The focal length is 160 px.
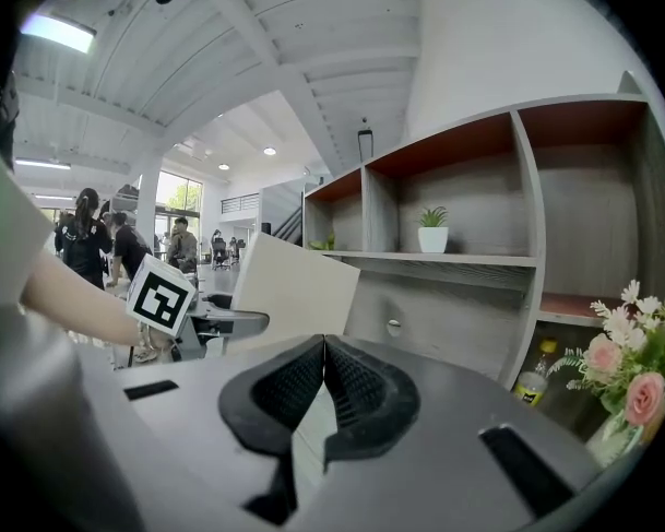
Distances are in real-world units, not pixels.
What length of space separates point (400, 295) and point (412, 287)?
1.76 inches

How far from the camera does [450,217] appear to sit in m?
0.318

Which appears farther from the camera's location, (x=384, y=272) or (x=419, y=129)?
(x=419, y=129)

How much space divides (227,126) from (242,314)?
5084 mm

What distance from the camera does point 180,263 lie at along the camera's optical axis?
6.130 ft

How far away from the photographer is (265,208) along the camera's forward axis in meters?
3.233

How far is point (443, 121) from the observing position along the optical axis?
2.461ft

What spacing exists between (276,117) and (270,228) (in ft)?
8.888

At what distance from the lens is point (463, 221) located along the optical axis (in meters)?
0.295

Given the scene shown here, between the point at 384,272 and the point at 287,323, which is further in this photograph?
the point at 384,272

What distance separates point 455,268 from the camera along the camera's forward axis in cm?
30.3

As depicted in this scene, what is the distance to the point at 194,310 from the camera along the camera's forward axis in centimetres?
16.3

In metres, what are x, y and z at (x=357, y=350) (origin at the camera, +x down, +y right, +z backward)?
(0.048, 0.014, -0.088)

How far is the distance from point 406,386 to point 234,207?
6.719 m

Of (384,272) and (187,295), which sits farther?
(384,272)

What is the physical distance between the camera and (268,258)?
0.232 m

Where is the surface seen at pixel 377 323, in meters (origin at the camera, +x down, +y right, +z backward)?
(0.188, 0.145, -0.511)

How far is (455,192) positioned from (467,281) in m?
0.193

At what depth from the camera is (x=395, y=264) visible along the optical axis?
43.0 centimetres

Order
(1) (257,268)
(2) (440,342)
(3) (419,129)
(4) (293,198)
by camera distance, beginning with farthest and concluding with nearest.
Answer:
1. (4) (293,198)
2. (3) (419,129)
3. (2) (440,342)
4. (1) (257,268)

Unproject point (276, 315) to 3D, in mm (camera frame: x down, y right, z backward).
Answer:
(78, -87, -247)

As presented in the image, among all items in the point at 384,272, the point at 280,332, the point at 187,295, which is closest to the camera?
the point at 187,295

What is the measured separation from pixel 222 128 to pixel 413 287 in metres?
5.297
